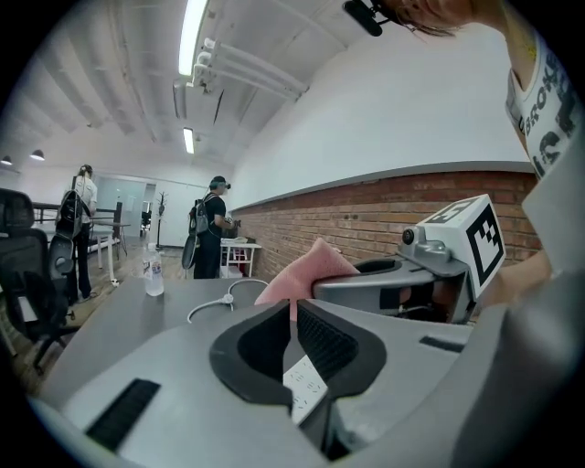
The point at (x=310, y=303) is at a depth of 9.6cm.
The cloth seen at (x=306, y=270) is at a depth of 12.3cm.
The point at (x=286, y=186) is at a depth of 140.2cm.
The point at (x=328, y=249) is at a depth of 12.3cm.
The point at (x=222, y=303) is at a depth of 46.3cm.
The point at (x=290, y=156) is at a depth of 141.1cm.
